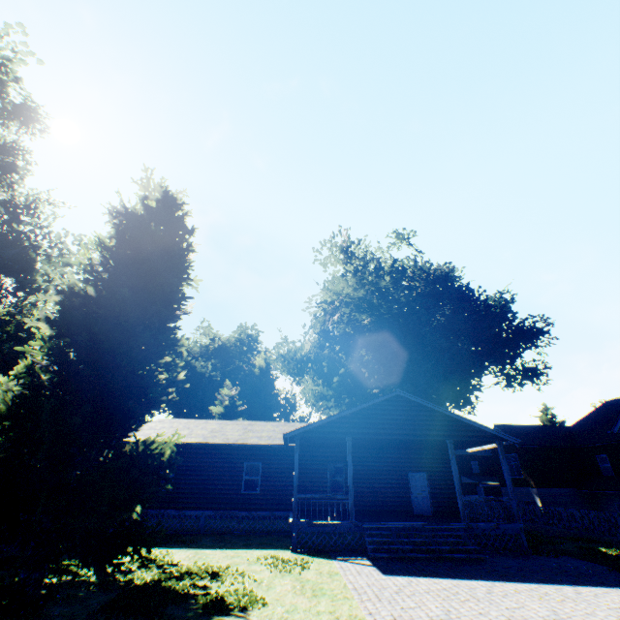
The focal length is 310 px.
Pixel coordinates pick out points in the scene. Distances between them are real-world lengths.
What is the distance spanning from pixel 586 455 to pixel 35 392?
3935cm

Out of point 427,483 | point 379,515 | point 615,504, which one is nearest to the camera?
point 379,515

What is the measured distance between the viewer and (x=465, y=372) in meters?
34.9

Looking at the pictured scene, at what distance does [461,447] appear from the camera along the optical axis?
709 inches

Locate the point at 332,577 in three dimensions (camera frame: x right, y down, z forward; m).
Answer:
(0.69, 8.17, 9.45)

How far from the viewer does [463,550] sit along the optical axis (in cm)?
1374

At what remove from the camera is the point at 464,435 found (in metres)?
15.4

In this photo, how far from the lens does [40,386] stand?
809cm

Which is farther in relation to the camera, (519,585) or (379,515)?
(379,515)

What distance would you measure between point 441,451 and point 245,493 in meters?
12.3

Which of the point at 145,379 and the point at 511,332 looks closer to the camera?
the point at 145,379

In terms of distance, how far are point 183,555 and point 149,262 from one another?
11.2 meters

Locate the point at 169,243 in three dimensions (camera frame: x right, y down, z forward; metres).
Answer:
(-5.30, -2.49, 11.65)

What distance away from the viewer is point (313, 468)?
18.7 metres

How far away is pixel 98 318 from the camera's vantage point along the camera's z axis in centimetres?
942

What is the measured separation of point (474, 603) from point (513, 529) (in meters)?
8.26

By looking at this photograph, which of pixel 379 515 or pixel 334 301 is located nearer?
pixel 379 515

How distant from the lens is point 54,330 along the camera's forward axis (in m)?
9.39

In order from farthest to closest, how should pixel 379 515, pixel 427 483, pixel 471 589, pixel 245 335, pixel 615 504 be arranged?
pixel 245 335, pixel 615 504, pixel 427 483, pixel 379 515, pixel 471 589

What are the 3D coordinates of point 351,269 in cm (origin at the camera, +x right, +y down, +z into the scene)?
(456, -445, 3434)

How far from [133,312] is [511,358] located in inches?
1648

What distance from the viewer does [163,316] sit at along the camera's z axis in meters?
9.95

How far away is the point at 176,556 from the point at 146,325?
9013 millimetres
